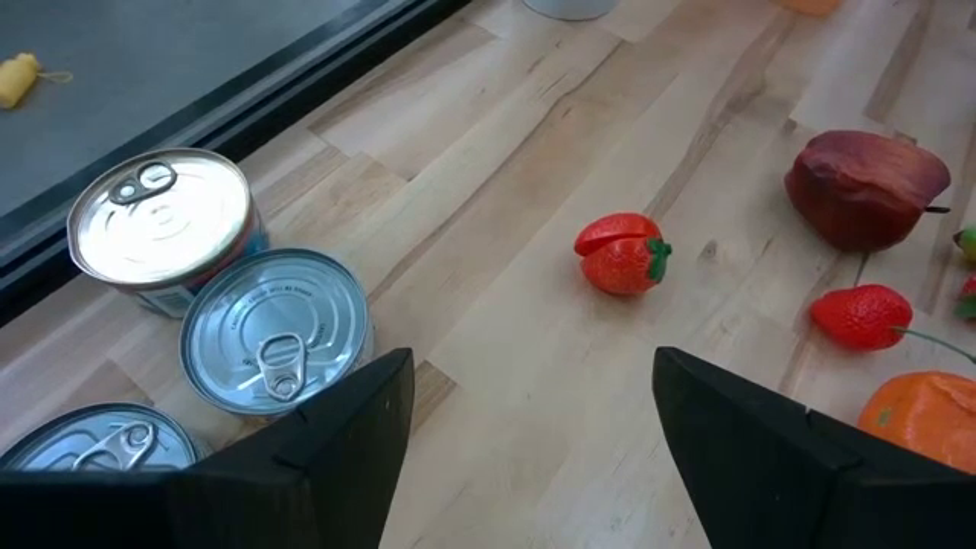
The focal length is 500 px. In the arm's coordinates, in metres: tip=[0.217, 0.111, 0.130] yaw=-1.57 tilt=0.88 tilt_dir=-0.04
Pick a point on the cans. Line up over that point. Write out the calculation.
Cans: at (275, 328)
Spot straight below the gripper: (500, 475)
Gap right in the image ≈ -0.108 m
Gap up in the image ≈ 0.059 m
Image right, in the arm's axes = (cos(yaw), sin(yaw)) = (cos(-1.57), sin(-1.57)) = (0.001, -1.000)
Image up, in the arm's axes = (-sin(yaw), cos(yaw)) = (1.000, 0.001)
Move = gap right × image right + gap up × image up = -0.108 × (0.001, -1.000) + 0.059 × (1.000, 0.001) = (0.059, 0.108) m
New position = tip + move = (0.217, 0.111) + (0.059, 0.108) = (0.276, 0.219) m
Distance to move = √(0.059² + 0.108²) = 0.123 m
Lined up before moving (within 0.02 m)? 0.123 ≥ 0.02, so no
